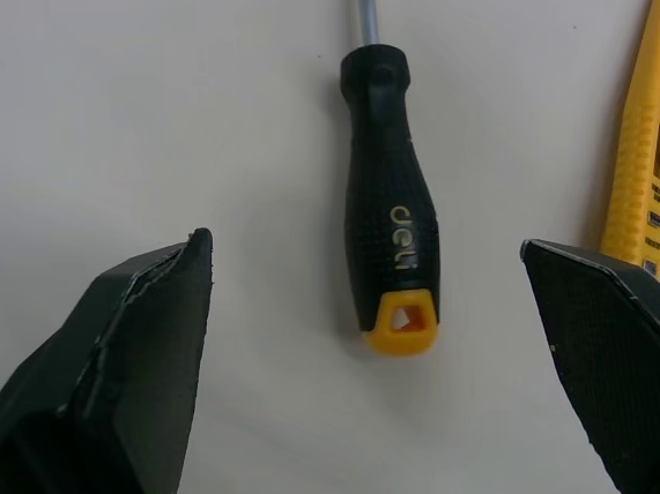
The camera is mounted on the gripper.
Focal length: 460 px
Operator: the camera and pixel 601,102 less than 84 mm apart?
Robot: no
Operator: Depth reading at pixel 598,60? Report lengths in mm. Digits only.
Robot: 155
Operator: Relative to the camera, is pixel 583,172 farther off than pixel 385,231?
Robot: yes
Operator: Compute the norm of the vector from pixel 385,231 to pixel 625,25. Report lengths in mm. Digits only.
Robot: 125
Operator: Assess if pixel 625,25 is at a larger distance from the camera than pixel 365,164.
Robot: yes
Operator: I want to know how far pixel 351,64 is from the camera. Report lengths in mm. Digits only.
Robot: 140
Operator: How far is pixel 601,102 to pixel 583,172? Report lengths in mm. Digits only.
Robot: 27
